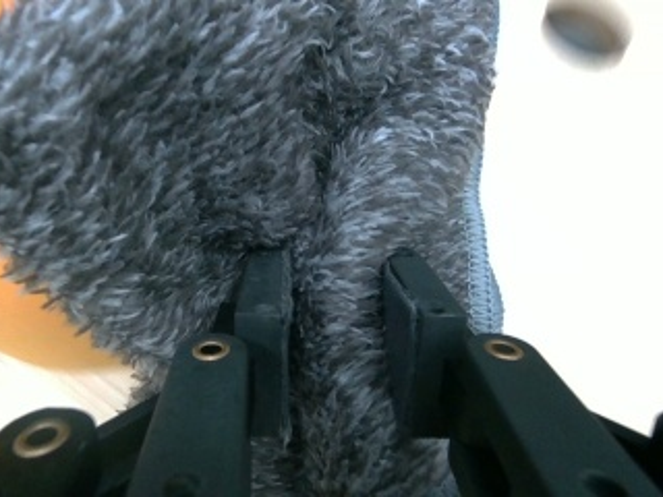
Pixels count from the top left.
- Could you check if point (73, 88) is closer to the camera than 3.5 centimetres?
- No.
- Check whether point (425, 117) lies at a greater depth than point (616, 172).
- No.
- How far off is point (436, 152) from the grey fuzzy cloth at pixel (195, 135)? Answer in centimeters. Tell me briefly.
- Close to 5 centimetres.
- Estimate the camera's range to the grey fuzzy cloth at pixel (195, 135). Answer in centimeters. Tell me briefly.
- Around 8 centimetres.
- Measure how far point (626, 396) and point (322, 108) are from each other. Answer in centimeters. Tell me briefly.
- 19 centimetres or so.
